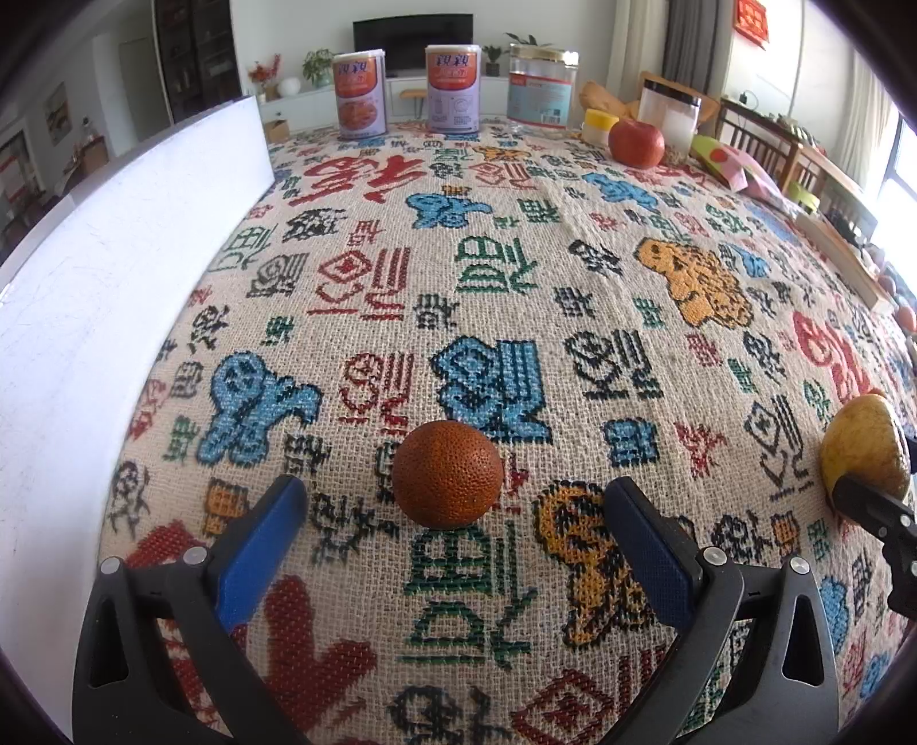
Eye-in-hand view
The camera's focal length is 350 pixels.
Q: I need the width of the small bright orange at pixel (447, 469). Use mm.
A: 31 millimetres.
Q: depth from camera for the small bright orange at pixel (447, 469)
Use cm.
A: 9.0 centimetres.
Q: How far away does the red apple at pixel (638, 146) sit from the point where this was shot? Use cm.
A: 29.3 centimetres.
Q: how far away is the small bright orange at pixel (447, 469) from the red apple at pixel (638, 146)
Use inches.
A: 16.0 inches.
